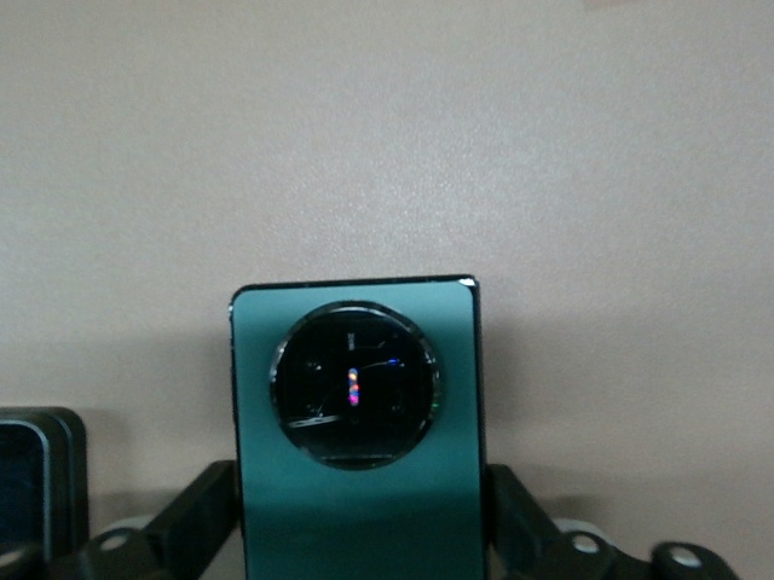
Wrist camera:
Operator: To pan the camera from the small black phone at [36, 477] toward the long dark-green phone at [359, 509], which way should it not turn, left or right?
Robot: left
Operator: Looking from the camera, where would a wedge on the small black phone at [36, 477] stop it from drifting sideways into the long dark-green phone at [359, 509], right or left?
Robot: right
